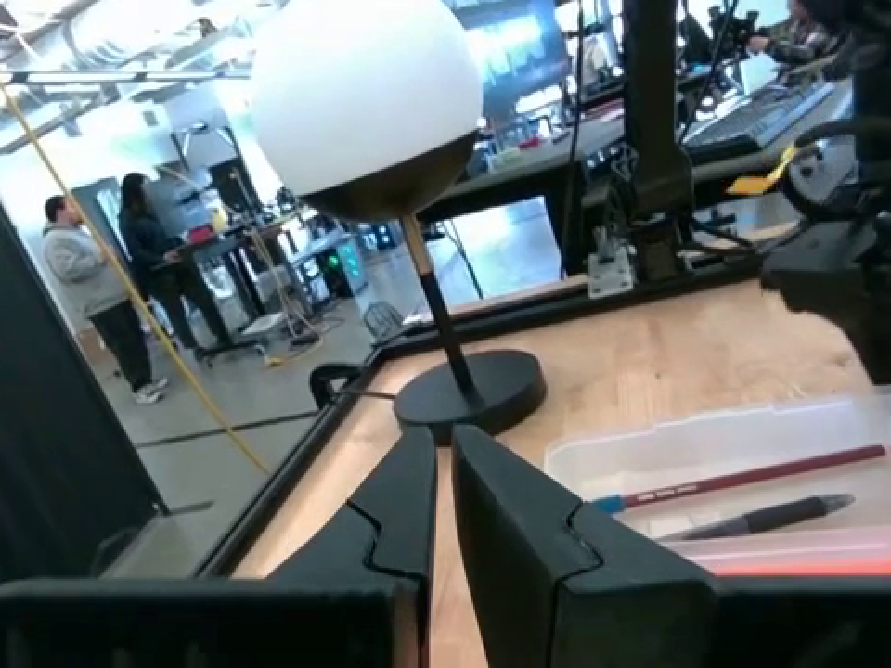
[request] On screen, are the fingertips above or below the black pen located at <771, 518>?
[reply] above
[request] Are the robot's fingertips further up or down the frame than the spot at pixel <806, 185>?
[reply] down
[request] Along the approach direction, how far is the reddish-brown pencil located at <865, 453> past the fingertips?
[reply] 21.2 cm
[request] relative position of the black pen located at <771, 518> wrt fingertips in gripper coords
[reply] right by 20.6 cm, down by 15.1 cm, forward by 18.2 cm
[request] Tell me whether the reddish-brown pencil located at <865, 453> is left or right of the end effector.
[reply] right
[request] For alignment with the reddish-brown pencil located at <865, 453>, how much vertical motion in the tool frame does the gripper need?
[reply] down by 12.7 cm
